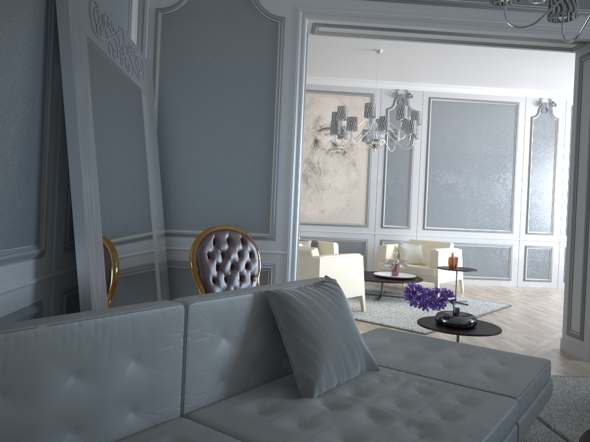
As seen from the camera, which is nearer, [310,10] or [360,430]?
[360,430]

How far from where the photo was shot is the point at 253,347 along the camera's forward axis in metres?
1.64

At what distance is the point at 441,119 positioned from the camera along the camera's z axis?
279 inches

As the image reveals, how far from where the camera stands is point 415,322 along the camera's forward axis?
4.43 meters

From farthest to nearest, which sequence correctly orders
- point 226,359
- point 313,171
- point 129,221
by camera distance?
1. point 313,171
2. point 129,221
3. point 226,359

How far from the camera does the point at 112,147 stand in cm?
222

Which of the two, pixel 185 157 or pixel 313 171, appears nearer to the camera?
pixel 185 157

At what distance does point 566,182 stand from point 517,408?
6.49 meters

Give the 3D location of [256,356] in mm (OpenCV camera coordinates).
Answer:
(-126, 470, 1659)

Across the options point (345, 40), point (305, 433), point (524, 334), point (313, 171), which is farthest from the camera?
point (313, 171)

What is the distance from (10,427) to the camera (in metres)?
1.04

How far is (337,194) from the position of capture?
22.9ft

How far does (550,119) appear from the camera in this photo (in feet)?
23.6

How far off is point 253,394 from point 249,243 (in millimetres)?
1610

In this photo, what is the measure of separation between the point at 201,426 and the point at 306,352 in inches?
15.8

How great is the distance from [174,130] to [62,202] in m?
1.38

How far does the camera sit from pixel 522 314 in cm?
508

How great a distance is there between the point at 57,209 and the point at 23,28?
0.65 m

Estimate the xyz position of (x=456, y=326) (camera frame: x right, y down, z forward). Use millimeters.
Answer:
(792, 561, 2514)

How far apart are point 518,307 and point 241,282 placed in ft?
12.3

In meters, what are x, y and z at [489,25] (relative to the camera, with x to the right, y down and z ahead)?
(1.29, -1.24, 3.39)

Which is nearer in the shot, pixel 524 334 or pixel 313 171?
pixel 524 334

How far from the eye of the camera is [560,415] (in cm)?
245
